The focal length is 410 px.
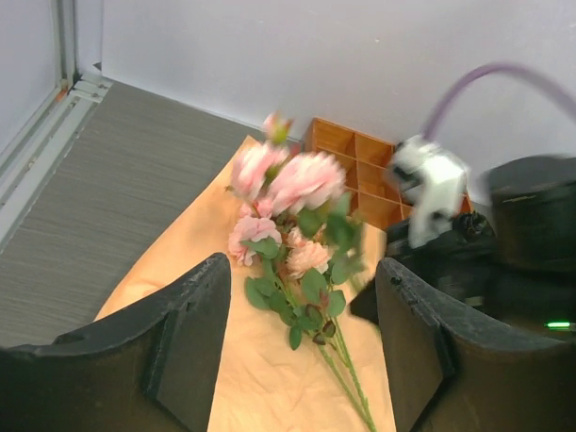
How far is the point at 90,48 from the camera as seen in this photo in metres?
0.716

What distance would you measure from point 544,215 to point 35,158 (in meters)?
0.640

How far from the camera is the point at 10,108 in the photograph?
61.2 cm

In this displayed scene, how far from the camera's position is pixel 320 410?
48.5 centimetres

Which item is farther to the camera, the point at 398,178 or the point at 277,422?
the point at 277,422

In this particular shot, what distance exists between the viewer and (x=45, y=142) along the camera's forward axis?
62.6 cm

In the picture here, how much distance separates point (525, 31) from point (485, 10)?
0.082m

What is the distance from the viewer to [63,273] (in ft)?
1.626

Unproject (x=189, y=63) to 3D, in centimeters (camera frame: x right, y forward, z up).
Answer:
(-17.2, 72.7, 26.9)

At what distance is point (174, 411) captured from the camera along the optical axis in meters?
0.089

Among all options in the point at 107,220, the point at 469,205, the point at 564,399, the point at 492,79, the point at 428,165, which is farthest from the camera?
the point at 469,205

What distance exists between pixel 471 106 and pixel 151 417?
81.3 centimetres

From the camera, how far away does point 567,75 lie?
0.695m

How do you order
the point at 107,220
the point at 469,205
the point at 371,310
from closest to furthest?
1. the point at 371,310
2. the point at 107,220
3. the point at 469,205

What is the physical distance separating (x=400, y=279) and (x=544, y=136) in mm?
854

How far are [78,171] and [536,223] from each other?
1.894ft

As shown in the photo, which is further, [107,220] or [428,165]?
[107,220]

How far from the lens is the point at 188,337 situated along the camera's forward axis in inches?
3.83

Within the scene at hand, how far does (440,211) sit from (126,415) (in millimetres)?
284

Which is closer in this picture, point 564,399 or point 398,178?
point 564,399

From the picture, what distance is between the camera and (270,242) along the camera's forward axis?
0.560 meters

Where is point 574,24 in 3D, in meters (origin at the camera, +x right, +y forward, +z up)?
(0.464, 0.632, 0.310)

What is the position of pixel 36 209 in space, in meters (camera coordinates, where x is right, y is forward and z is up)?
(-0.322, 0.535, 0.008)
